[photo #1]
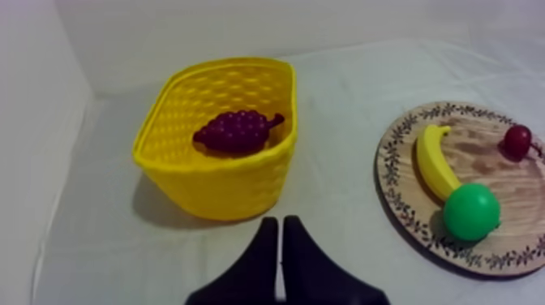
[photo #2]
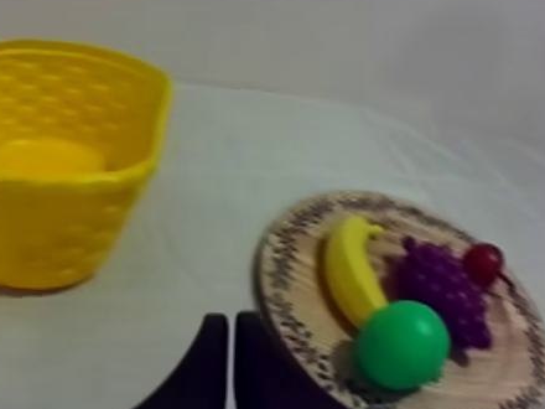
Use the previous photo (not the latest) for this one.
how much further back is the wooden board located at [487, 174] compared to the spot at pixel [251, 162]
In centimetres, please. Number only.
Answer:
7.6
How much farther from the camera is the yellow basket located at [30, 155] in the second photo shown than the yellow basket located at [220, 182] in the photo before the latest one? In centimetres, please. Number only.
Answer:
12.2
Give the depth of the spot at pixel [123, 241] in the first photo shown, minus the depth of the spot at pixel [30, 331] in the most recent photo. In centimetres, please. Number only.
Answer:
9.1
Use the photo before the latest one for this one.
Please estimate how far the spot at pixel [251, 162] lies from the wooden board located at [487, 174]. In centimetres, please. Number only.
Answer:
34.3
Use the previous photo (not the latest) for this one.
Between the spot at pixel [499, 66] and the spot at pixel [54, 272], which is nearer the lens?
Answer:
spot at pixel [54, 272]
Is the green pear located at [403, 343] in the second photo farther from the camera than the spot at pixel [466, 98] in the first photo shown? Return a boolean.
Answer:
False
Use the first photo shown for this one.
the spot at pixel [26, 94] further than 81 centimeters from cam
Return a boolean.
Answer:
False
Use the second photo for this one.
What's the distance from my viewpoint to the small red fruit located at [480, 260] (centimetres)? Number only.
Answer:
46.7
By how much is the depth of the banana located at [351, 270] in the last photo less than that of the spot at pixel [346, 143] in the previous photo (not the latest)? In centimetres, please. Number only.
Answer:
7.2
